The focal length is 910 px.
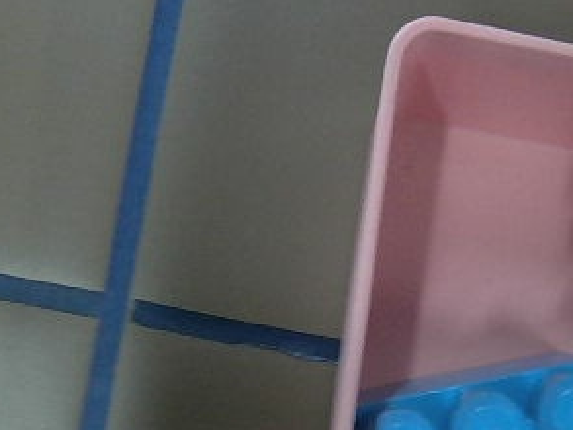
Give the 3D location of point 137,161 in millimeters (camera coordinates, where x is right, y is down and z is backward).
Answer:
(-58, -21, -370)

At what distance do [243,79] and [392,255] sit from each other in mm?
92

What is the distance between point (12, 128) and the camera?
1.212 ft

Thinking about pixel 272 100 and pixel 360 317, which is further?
pixel 272 100

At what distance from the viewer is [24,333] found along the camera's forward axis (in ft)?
1.195

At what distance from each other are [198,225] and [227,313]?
3.7 cm

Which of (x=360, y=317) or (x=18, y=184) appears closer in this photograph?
(x=360, y=317)

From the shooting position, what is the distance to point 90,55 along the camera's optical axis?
372 millimetres

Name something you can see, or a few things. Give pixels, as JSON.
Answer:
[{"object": "box", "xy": [368, 333]}]

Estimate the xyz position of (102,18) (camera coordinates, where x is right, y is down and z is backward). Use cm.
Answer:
(-7.1, -7.6, -37.3)

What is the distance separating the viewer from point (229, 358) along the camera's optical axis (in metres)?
0.365

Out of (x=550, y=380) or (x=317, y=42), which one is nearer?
(x=550, y=380)

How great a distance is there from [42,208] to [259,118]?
91mm

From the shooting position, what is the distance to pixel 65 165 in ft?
1.211

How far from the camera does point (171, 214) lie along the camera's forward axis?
0.368 meters

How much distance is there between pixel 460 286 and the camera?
14.47 inches

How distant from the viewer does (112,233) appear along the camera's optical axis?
368 mm

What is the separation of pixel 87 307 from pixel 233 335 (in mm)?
58
